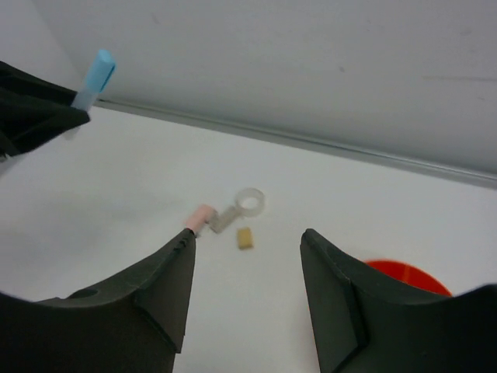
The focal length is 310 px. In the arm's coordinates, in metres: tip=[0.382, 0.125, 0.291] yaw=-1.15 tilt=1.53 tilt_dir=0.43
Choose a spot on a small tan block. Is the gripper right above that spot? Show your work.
Small tan block: pixel (244, 235)
Going straight down, the gripper lands at: (284, 360)
Error right in the picture ≈ -0.052 m
Error up in the picture ≈ 0.180 m
Picture right, in the arm's axes = (cos(yaw), sin(yaw)) = (cos(-1.15), sin(-1.15)) = (0.408, -0.913)
Picture up, in the arm's axes = (-sin(yaw), cos(yaw)) = (0.913, 0.408)
Move = error right · picture right + error up · picture up = -0.052 · (0.408, -0.913) + 0.180 · (0.913, 0.408) = (0.143, 0.121) m
Goal = tip + move = (0.382, 0.125) + (0.143, 0.121) = (0.525, 0.246) m
Distance to move = √(0.143² + 0.121²) = 0.187 m
Lined up (within 0.02 m)? 0.187 ≥ 0.02, so no
